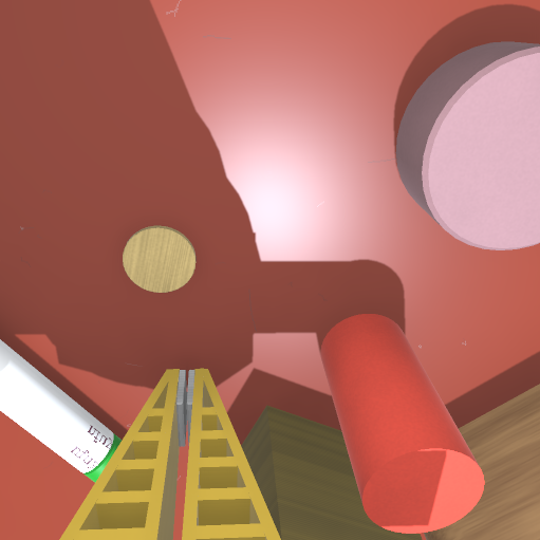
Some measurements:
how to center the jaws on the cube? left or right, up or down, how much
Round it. Right 4 cm and down 2 cm.
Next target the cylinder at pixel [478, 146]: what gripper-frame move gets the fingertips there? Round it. Right 7 cm, up 8 cm and back 1 cm.
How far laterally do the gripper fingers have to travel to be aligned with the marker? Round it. Left 5 cm.
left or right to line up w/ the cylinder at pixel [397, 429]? Right.
